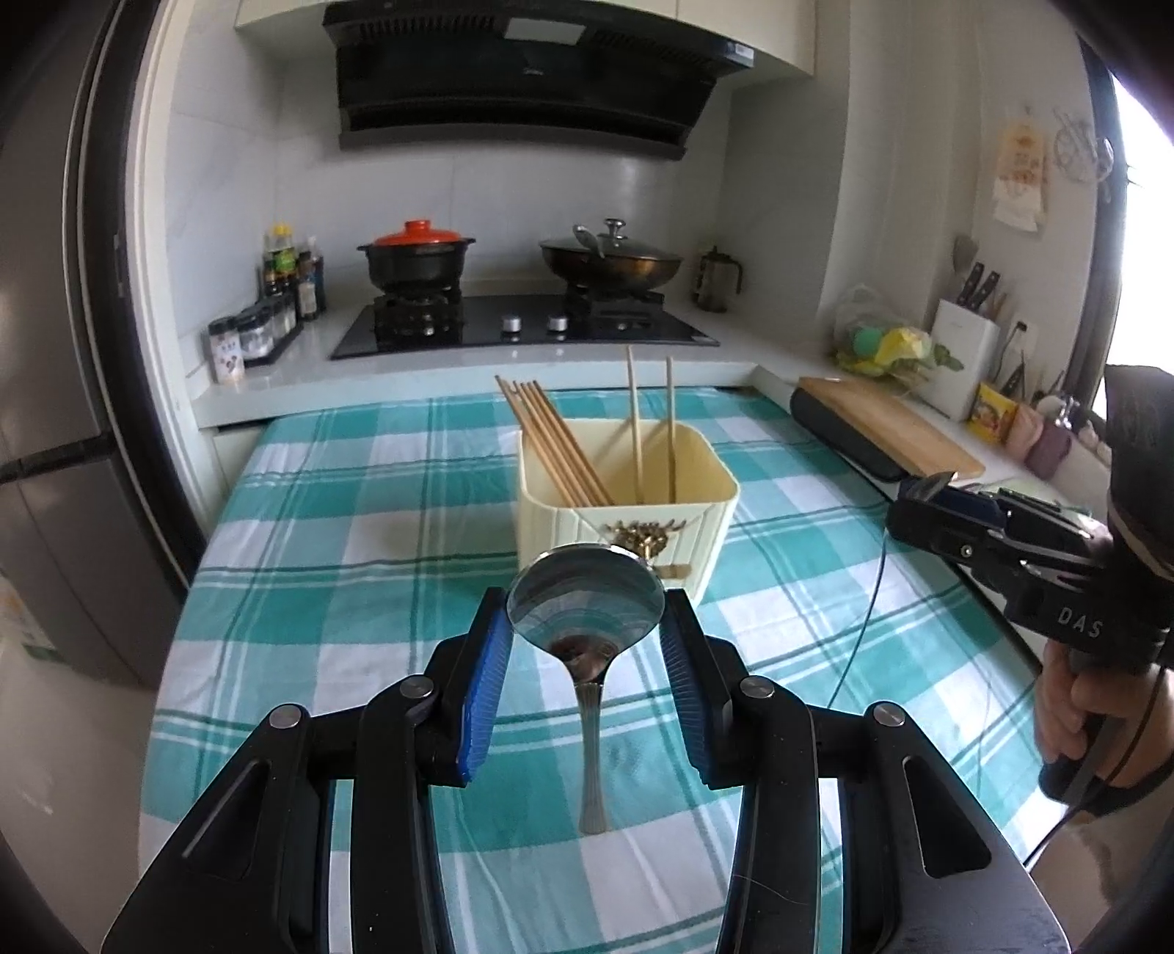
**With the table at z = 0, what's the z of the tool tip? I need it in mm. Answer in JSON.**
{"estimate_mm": 202}

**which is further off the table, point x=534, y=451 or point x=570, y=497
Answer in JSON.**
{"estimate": "point x=534, y=451"}

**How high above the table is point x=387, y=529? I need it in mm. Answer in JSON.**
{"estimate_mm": 0}

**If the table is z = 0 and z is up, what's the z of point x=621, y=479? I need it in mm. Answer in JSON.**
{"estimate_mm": 77}

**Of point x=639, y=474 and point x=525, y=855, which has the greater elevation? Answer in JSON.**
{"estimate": "point x=639, y=474"}

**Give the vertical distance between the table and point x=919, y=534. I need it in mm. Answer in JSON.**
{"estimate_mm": 218}

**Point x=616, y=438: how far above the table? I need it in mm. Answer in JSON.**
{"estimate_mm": 107}

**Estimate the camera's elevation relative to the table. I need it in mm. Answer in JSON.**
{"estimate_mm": 305}

